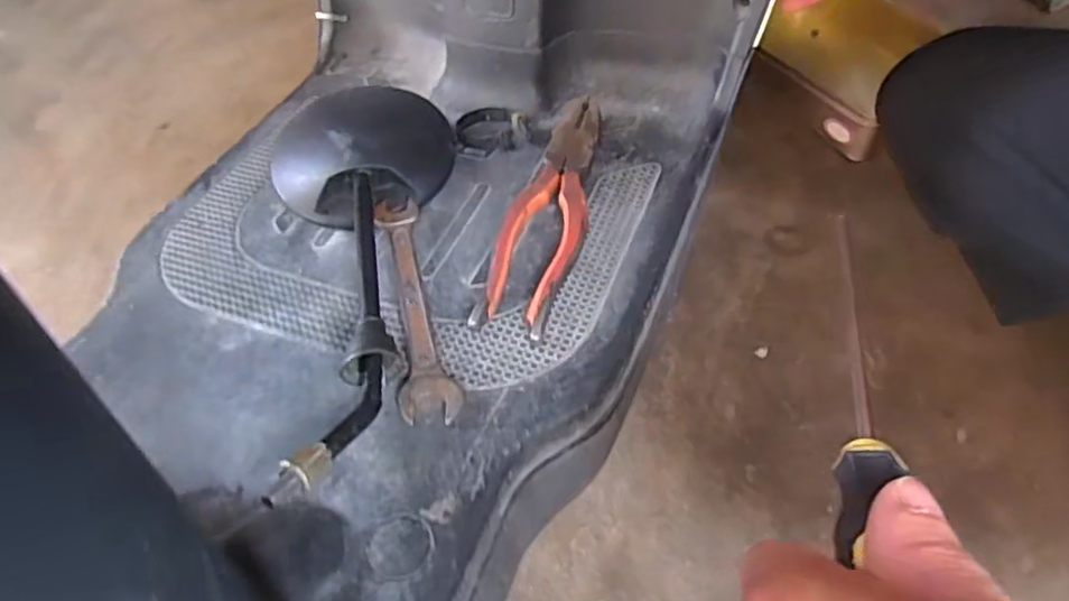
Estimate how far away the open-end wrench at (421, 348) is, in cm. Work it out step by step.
Opposite edges: (405, 199), (433, 417)
True size across the line of sight ~ 11.1 cm
Apparent size = sqrt((433 - 405)**2 + (417 - 199)**2) = 220 px
Focal length ~ 680 px
Depth = focal length * true size / apparent size = 680 * 11.1 / 220 = 34.3 cm
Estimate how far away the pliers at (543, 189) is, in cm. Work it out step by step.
Opposite edges: (598, 105), (525, 319)
True size across the line of sight ~ 13.0 cm
Apparent size = sqrt((598 - 525)**2 + (319 - 105)**2) = 226 px
Depth = focal length * true size / apparent size = 680 * 13.0 / 226 = 39.1 cm
